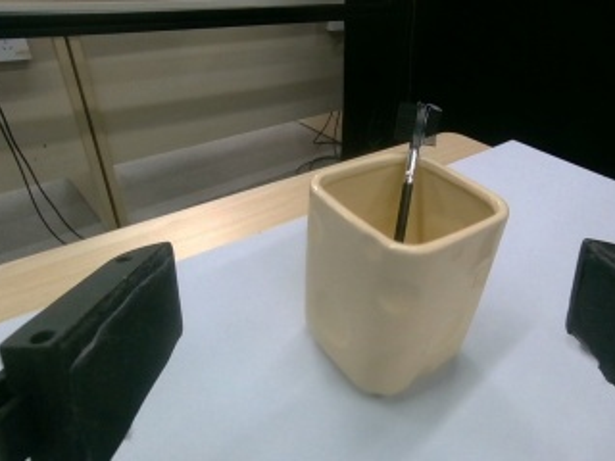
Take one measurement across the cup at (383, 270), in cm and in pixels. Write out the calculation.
True size ≈ 9.6 cm
Edges: (308, 245), (477, 303)
Size in pixels = √((477 − 308)² + (303 − 245)²) = 179 px
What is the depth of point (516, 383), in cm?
25.0
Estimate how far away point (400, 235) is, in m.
0.243
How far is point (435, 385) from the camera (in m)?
0.245
